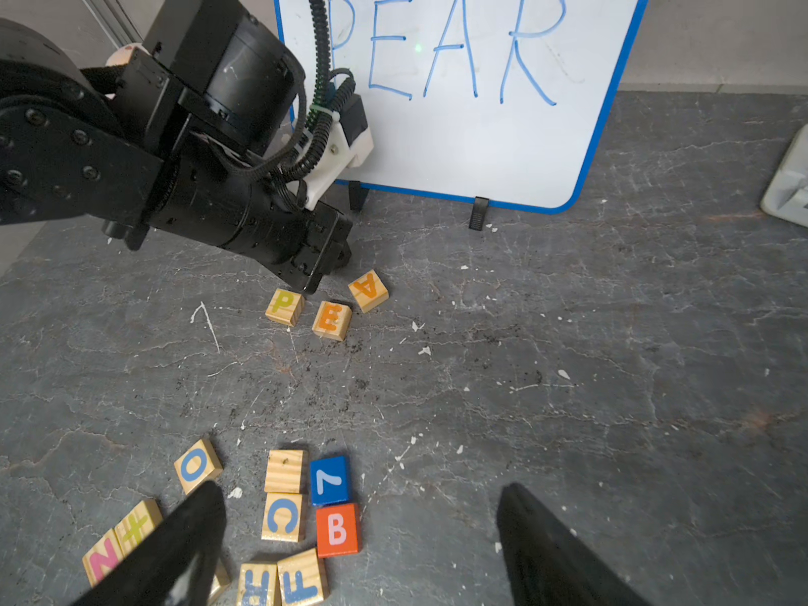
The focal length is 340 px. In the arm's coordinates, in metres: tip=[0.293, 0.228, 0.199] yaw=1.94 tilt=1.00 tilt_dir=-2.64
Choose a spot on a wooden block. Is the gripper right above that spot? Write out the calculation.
Wooden block: pixel (304, 586)
Where the gripper would land: (416, 508)
Gap right in the picture ≈ -0.080 m
Gap up in the picture ≈ -0.045 m
Picture right, in the arm's axes = (cos(yaw), sin(yaw)) = (cos(1.94), sin(1.94)) = (-0.361, 0.933)
Picture up, in the arm's axes = (-sin(yaw), cos(yaw)) = (-0.933, -0.361)
Move = gap right * picture right + gap up * picture up = -0.080 * (-0.361, 0.933) + (-0.045) * (-0.933, -0.361) = (0.071, -0.058) m
New position = tip + move = (0.293, 0.228) + (0.071, -0.058) = (0.364, 0.170) m
Distance to move = sqrt(0.071^2 + (-0.058)^2) = 0.092 m
Lined up (within 0.02 m)? 0.092 >= 0.02, so no
